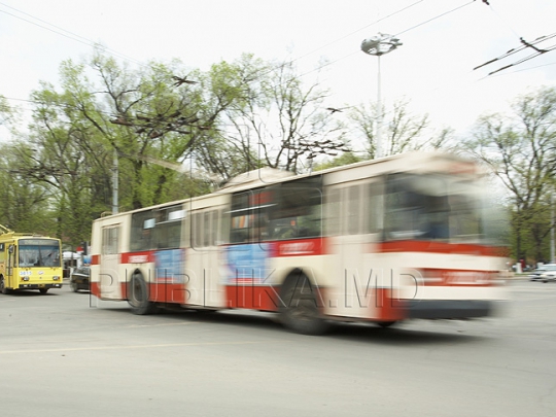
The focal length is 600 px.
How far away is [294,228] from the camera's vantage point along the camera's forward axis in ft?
38.0

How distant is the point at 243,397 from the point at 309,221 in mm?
5519

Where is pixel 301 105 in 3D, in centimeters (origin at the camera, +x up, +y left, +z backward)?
(670, -150, -3937)

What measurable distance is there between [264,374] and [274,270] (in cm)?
460

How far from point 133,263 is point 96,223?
2.95 meters

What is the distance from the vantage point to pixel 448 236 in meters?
9.89

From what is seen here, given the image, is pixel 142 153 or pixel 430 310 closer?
pixel 430 310

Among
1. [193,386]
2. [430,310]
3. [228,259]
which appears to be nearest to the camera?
[193,386]

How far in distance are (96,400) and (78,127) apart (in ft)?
123

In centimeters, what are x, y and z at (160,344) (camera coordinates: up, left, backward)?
(-234, 203, -1032)

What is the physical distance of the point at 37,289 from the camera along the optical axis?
31850 mm

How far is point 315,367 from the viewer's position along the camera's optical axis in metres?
7.95

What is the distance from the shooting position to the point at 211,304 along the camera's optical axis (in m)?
14.0

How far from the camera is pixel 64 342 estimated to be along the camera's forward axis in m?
10.7

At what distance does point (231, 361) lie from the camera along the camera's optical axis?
27.6ft

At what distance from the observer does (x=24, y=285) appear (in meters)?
28.3

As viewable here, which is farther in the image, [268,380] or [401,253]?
[401,253]

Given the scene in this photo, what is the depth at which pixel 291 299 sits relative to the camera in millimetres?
11636

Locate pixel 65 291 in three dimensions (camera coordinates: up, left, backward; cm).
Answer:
(-470, 1199, -3363)

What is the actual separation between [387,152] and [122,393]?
1604 inches

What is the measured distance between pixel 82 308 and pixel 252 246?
9.26 meters

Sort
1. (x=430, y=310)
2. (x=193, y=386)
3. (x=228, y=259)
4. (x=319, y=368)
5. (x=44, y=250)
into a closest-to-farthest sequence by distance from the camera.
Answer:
(x=193, y=386)
(x=319, y=368)
(x=430, y=310)
(x=228, y=259)
(x=44, y=250)

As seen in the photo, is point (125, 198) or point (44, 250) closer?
point (44, 250)
